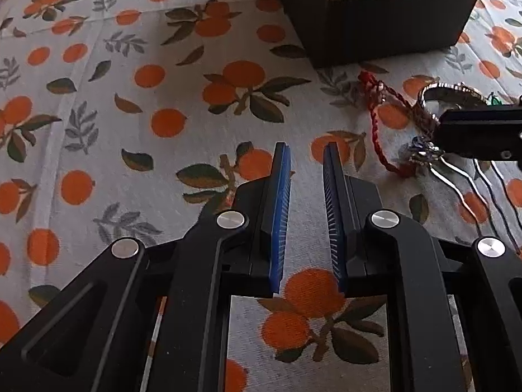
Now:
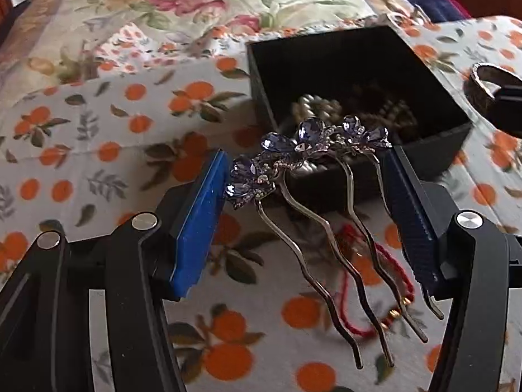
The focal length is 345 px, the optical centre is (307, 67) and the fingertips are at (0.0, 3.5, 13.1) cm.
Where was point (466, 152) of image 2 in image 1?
[469, 35]
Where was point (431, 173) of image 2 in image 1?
[441, 43]
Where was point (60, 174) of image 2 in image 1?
[74, 39]
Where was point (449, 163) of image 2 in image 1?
[455, 39]
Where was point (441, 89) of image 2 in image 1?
out of view
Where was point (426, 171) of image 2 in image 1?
[437, 38]
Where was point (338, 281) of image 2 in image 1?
[366, 121]
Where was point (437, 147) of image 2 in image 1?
[451, 4]
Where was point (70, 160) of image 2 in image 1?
[85, 27]
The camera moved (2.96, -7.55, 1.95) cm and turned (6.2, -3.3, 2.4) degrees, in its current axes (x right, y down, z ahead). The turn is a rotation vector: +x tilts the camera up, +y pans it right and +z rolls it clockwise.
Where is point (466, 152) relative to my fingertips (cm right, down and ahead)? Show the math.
In image 1: (469, 35)
Lens distortion: too large to triangulate
Estimated depth ≈ 26.1 cm
Right of the camera ≈ 13.3 cm
Down from the camera ≈ 7.1 cm
Offset = (right, down, depth) − fingertips = (13.3, 7.1, 26.1) − (0.0, 3.5, 13.1) = (13.3, 3.6, 13.0) cm
If I closed now, would that point be between the fingertips? no
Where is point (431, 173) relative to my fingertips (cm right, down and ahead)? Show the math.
In image 1: (441, 43)
Lens distortion: too large to triangulate
Estimated depth ≈ 23.2 cm
Right of the camera ≈ 9.1 cm
Down from the camera ≈ 7.7 cm
Offset = (right, down, depth) − fingertips = (9.1, 7.7, 23.2) − (0.0, 3.5, 13.1) = (9.1, 4.2, 10.1) cm
If I closed now, would that point be between the fingertips? no
